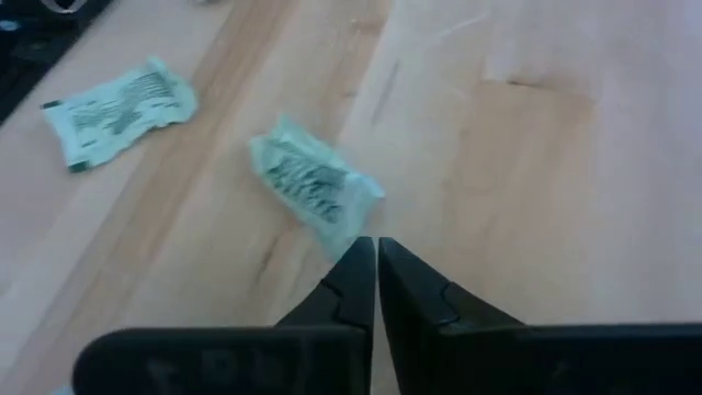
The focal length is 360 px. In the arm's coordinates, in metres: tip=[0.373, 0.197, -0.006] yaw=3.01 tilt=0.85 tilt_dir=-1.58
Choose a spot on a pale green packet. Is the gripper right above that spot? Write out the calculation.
Pale green packet: pixel (330, 195)
Where the gripper would land: (384, 260)
Offset right in the image ~ -0.017 m
Offset up in the image ~ 0.021 m
Image right, in the arm's axes = (cos(yaw), sin(yaw)) = (cos(3.01), sin(3.01)) = (-0.991, 0.131)
Image up, in the arm's axes = (-sin(yaw), cos(yaw)) = (-0.131, -0.991)
Move = offset right * image right + offset up * image up = -0.017 * (-0.991, 0.131) + 0.021 * (-0.131, -0.991) = (0.014, -0.023) m
New position = tip + move = (0.373, 0.197) + (0.014, -0.023) = (0.387, 0.174) m
Distance to move = sqrt(0.014**2 + (-0.023)**2) = 0.027 m
Lined up (within 0.02 m)? 0.027 >= 0.02, so no
